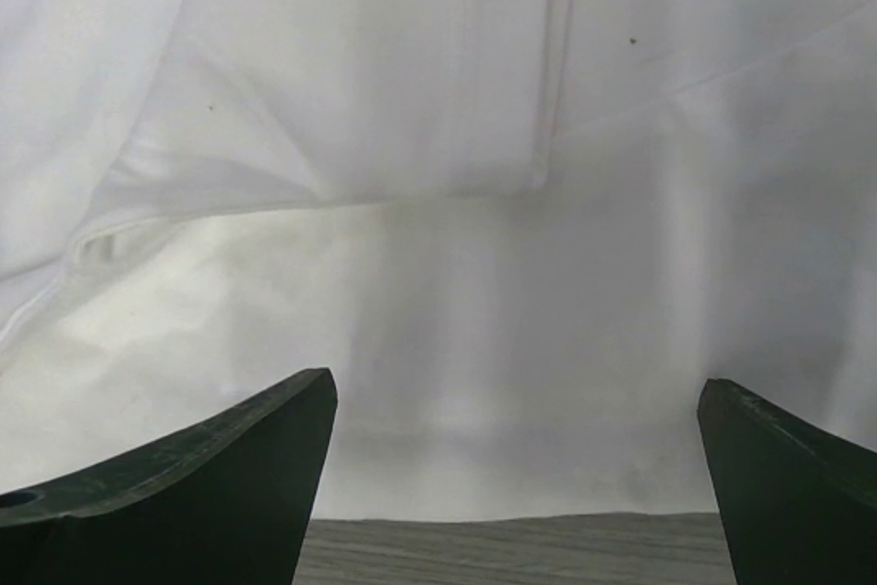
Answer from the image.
| the white fabric near [743, 149] observed depth | 5.4 inches |
| lateral move to align with the white fabric near [743, 149] | 1.9 inches to the right |
